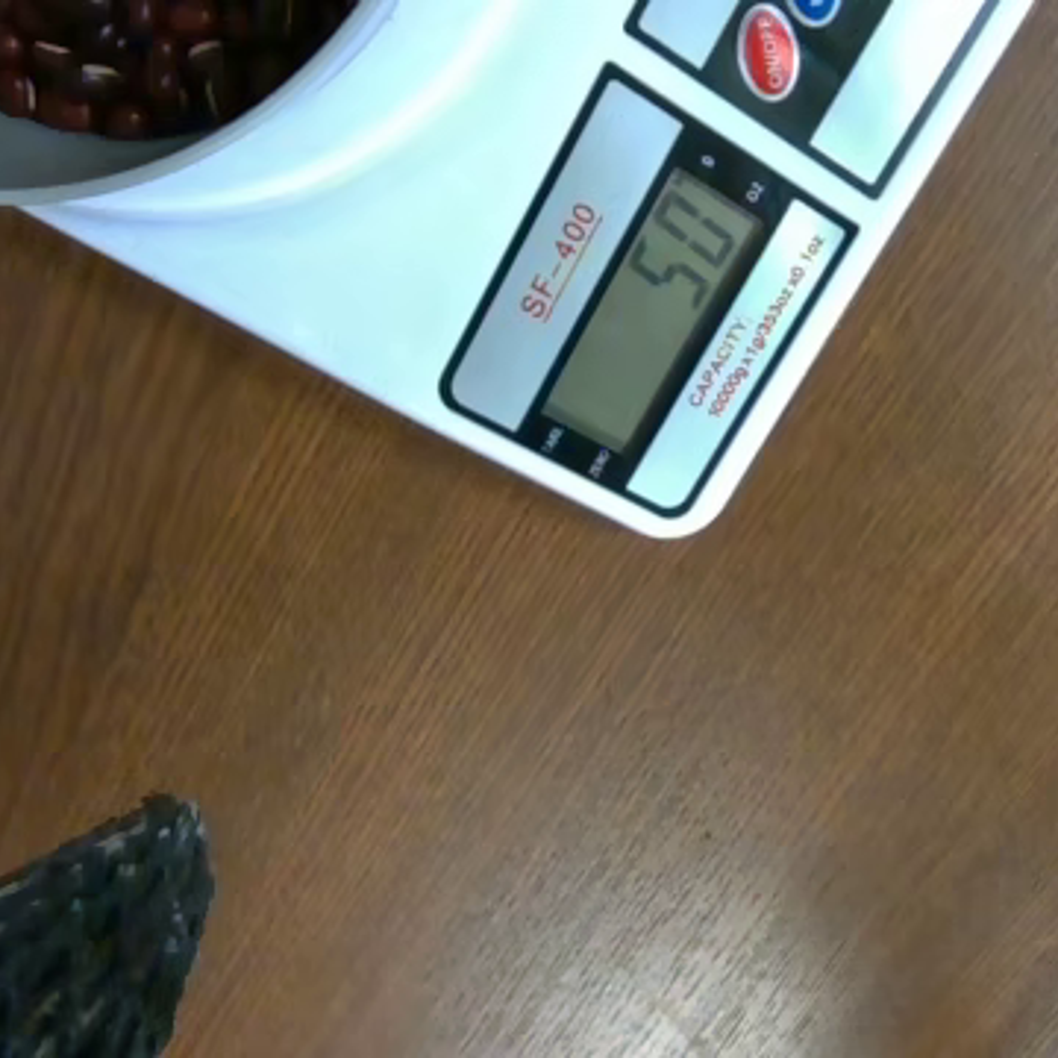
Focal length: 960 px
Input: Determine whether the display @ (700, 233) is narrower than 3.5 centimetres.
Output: Yes.
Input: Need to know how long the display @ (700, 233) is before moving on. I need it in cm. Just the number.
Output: 5.1
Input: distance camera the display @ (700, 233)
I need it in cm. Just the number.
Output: 17.8
